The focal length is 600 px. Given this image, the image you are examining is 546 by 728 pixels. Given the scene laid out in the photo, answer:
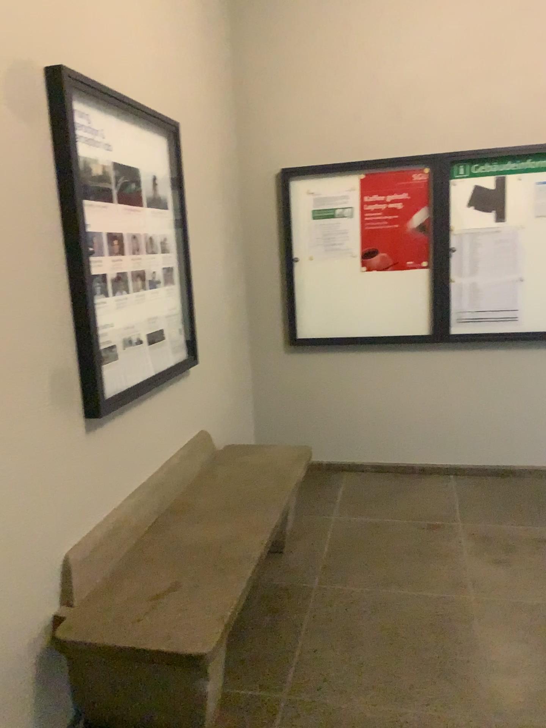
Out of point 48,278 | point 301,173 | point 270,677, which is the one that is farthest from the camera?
point 301,173

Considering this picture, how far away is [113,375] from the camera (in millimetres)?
2215

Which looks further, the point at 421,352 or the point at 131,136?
the point at 421,352

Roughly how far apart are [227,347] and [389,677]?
2037 mm

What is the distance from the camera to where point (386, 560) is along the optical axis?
2.88 meters

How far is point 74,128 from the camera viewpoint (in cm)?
193

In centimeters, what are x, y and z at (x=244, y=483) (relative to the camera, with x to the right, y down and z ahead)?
(-12, 58, 276)

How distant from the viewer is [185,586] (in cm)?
193

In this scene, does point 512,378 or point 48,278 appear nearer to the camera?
point 48,278

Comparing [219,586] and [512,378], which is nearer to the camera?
[219,586]

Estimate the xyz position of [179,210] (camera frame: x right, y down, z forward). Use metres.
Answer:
(-0.43, -0.68, 2.80)

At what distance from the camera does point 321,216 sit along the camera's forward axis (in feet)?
12.5

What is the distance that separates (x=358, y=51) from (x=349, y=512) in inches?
107

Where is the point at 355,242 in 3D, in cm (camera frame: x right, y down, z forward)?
(53, -72, 380)

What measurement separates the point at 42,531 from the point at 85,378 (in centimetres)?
50

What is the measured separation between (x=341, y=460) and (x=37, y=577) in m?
2.60

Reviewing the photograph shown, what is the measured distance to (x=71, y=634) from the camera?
5.82 feet

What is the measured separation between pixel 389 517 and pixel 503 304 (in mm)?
1461

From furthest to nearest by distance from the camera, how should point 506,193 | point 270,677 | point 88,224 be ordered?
point 506,193
point 270,677
point 88,224

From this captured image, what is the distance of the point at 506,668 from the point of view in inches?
84.1

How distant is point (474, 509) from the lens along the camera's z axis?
11.0ft

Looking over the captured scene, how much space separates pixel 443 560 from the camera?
2855 millimetres

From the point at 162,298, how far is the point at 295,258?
4.80ft
